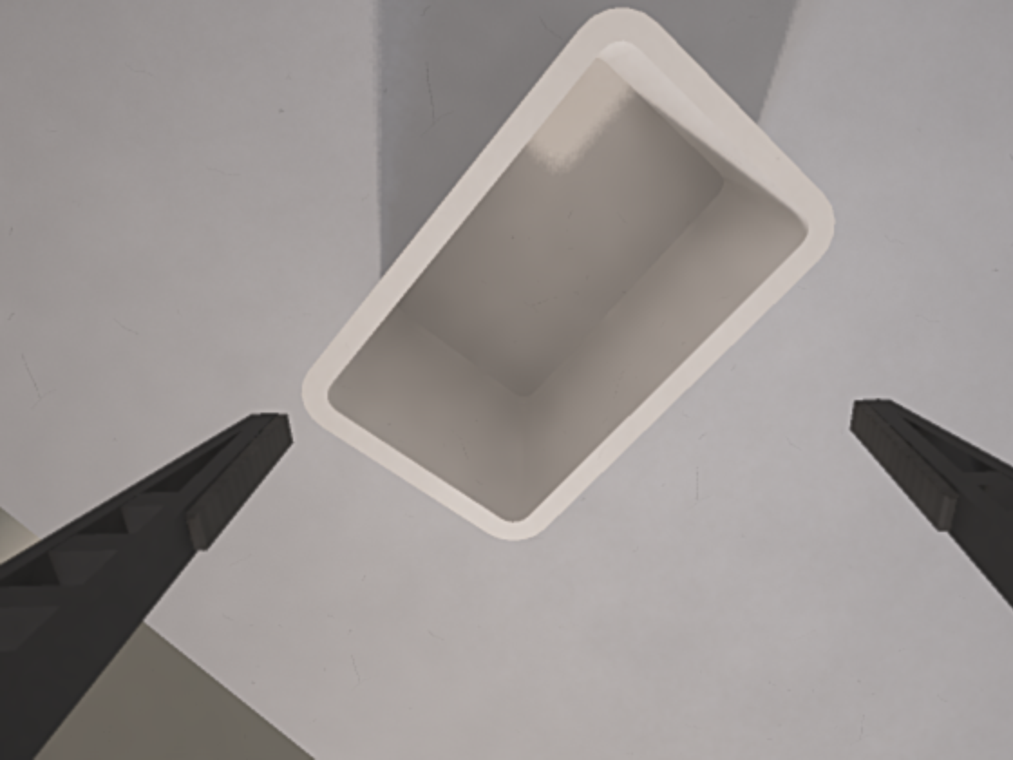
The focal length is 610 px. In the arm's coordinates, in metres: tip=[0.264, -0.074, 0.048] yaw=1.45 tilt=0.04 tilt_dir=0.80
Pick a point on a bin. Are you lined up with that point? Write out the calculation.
Bin: pixel (570, 283)
Going straight down, the gripper lands at: (560, 258)
Error right in the picture ≈ 0.004 m
Error up in the picture ≈ -0.009 m
Picture right, in the arm's axes = (cos(yaw), sin(yaw)) = (cos(1.45), sin(1.45)) = (0.121, 0.993)
Picture up, in the arm's axes = (-sin(yaw), cos(yaw)) = (-0.993, 0.121)
Move = error right × picture right + error up × picture up = 0.004 × (0.121, 0.993) + (-0.009) × (-0.993, 0.121) = (0.009, 0.003) m
New position = tip + move = (0.264, -0.074) + (0.009, 0.003) = (0.273, -0.071) m
Distance to move = √(0.009² + 0.003²) = 0.009 m
Lined up (within 0.02 m)? 0.009 < 0.02, so yes
